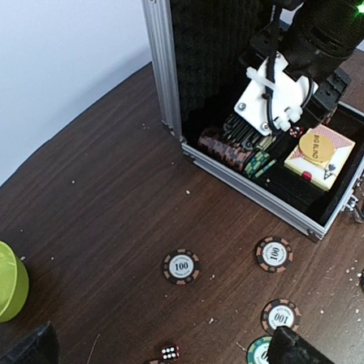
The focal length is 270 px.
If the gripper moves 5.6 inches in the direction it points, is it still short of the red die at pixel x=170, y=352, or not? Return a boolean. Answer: false
